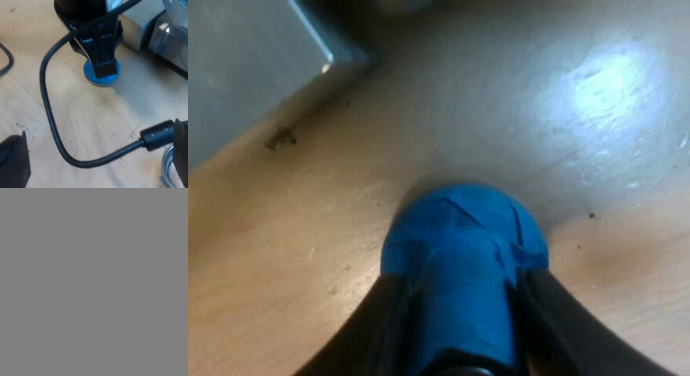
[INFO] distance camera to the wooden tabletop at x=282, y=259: 15.0 centimetres.
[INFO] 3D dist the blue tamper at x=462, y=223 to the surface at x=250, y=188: 6.7 centimetres.
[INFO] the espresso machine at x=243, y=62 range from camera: 7.8 centimetres.
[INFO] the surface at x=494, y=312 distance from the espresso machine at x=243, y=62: 6.2 centimetres.
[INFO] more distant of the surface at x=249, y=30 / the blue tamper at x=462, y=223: The blue tamper at x=462, y=223.
